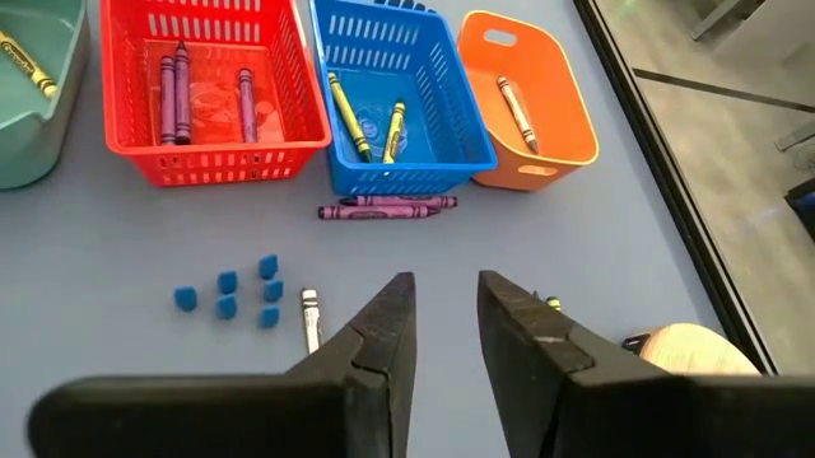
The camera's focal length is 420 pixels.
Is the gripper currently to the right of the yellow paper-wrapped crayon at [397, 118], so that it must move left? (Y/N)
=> Y
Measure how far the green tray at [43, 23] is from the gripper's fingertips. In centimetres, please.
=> 33.3
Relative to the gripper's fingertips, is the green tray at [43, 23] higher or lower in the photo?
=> higher
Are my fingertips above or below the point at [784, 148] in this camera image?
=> below
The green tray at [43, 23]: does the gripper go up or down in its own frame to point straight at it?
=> up
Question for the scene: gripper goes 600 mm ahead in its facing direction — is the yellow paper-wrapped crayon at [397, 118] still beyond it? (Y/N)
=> N
